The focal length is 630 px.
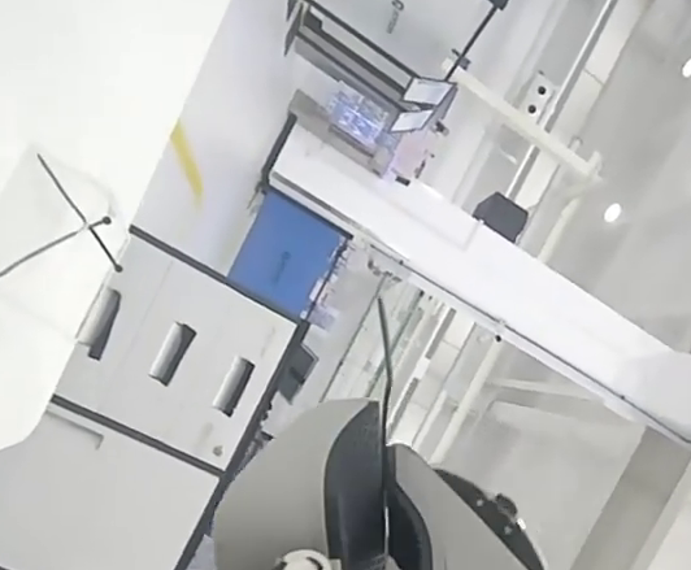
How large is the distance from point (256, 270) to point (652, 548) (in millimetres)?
3460

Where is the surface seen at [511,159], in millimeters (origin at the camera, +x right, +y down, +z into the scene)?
(1564, -1105, 5855)

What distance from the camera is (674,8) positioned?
6136mm

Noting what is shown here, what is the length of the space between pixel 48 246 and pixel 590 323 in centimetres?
422.7

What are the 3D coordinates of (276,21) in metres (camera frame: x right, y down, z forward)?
(-0.350, -1.318, 3.596)

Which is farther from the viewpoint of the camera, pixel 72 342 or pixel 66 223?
pixel 72 342

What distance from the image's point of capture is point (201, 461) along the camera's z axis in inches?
43.29

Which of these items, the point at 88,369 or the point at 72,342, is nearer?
the point at 72,342

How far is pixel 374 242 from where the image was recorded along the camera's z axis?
4.31 m

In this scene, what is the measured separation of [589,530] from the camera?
13.448 ft

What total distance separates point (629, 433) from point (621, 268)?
1.83 meters

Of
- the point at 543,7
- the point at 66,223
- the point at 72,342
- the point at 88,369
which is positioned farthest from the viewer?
the point at 543,7

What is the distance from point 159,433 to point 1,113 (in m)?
0.85

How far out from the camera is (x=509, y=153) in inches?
229.81

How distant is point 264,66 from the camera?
373.1cm

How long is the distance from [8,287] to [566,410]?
506.6cm

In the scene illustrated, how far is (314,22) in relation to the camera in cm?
386.3

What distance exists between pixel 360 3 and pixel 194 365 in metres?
3.13

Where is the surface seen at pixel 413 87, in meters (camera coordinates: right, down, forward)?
(0.413, -1.086, 3.805)

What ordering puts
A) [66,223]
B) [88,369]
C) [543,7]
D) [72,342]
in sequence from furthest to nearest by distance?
[543,7], [88,369], [72,342], [66,223]

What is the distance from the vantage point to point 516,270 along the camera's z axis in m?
4.21

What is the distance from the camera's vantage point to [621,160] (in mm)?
6012
